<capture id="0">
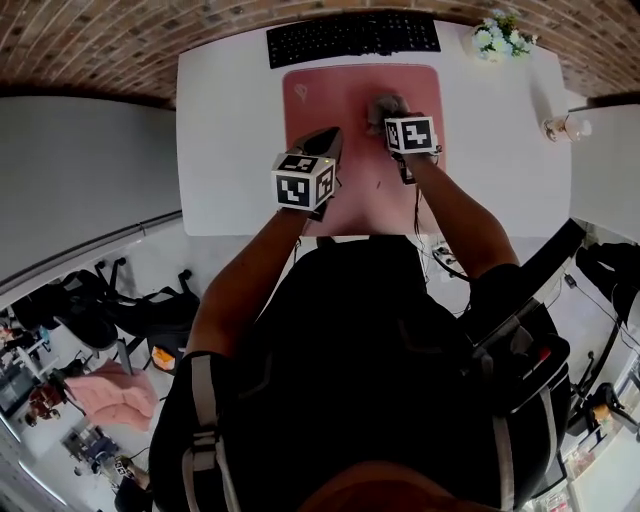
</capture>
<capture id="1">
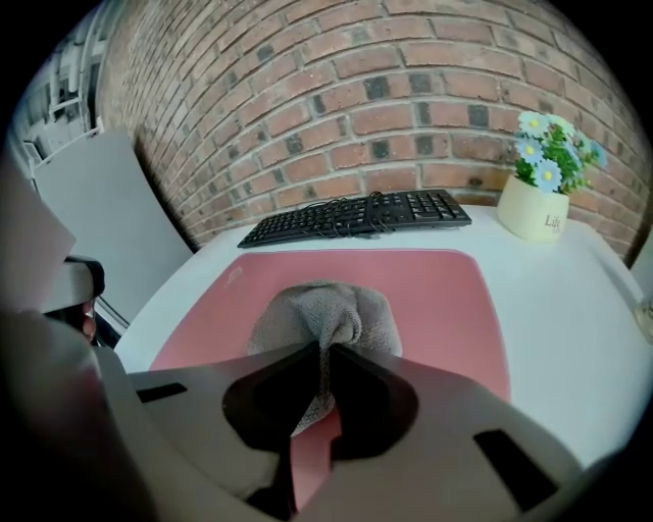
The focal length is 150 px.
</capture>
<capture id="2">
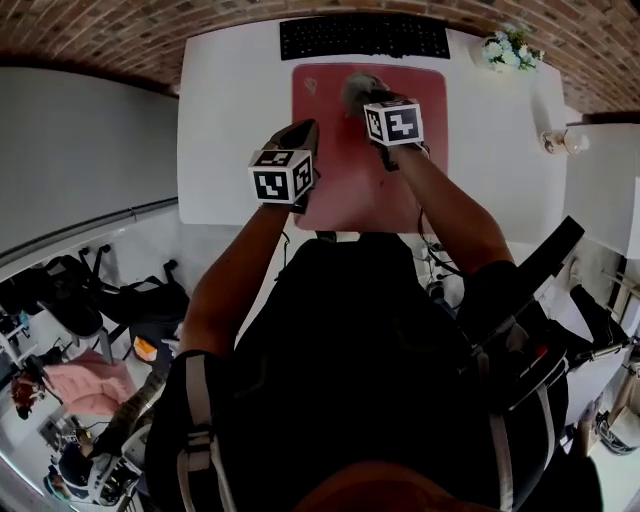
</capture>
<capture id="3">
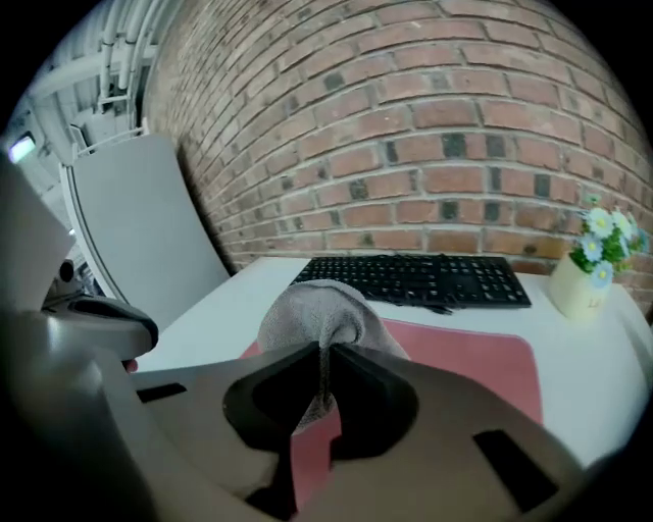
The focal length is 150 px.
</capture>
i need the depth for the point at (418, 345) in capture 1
Roughly 3.9 inches.

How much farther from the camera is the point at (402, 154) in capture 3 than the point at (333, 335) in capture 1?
4.8 inches.

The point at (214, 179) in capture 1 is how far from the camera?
Roughly 15.9 inches.

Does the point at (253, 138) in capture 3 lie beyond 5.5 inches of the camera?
Yes.

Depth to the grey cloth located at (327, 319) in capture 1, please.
Roughly 4.2 inches.

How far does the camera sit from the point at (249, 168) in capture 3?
Roughly 15.7 inches.

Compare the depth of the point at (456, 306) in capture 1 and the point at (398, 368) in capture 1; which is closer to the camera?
The point at (398, 368) in capture 1.

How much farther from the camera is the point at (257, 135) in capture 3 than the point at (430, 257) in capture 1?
6.4 inches.

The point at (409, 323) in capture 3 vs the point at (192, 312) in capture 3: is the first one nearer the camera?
Yes.

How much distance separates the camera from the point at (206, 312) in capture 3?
Roughly 13.8 inches.

